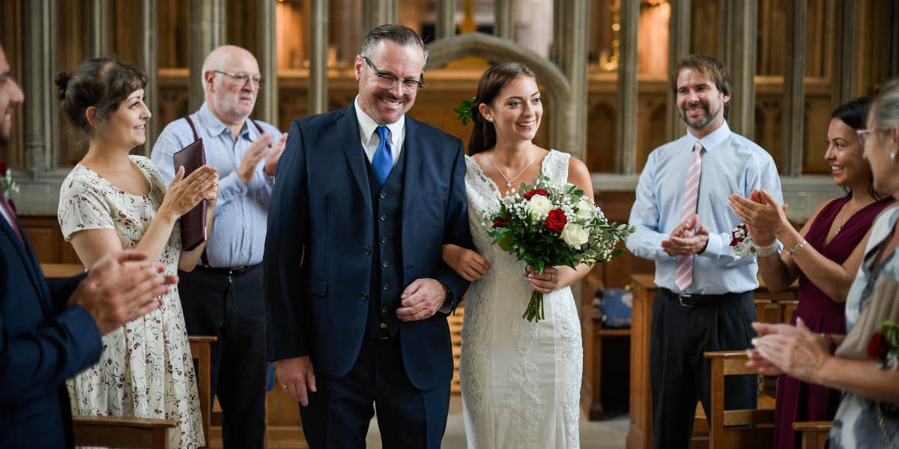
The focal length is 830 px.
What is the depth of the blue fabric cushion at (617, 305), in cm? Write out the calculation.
Edges: (615, 288), (615, 328)
True size ≈ 24.6 cm
Apparent size = 328 - 288 = 40 px
Depth = focal length · true size / apparent size = 830 · 24.6 / 40 = 510.4 cm
